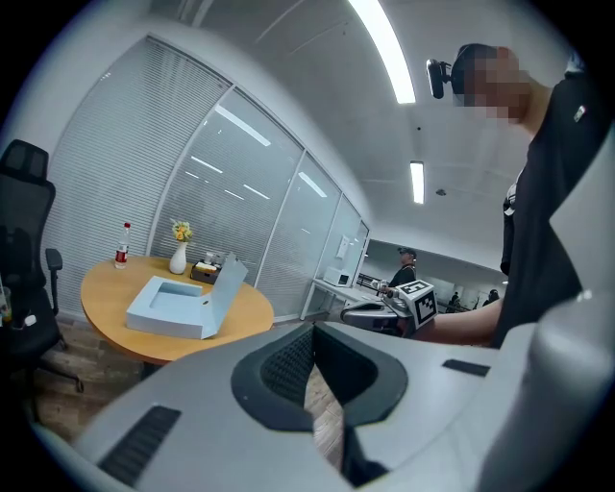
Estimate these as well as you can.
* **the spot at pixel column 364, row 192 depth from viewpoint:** 127 inches
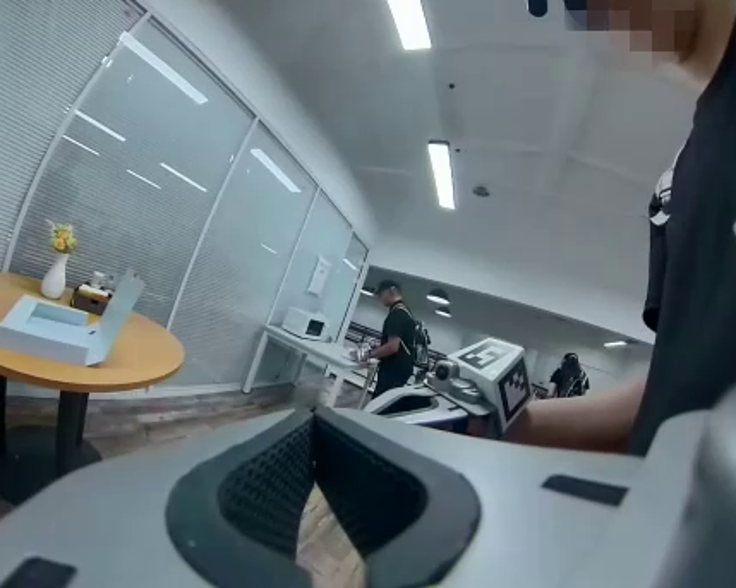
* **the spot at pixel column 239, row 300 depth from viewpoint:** 81 inches
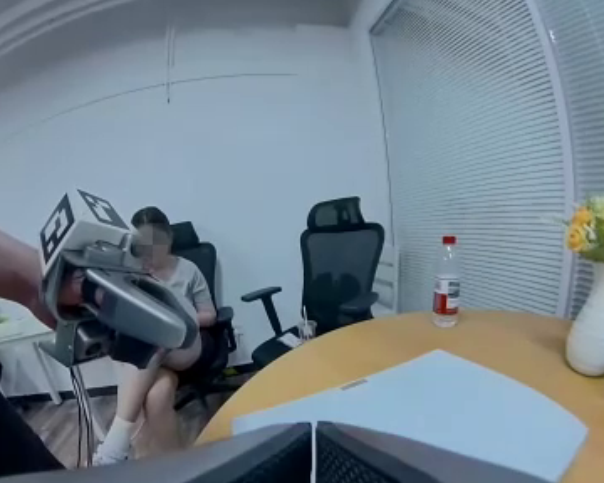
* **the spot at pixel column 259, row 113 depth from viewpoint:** 68 inches
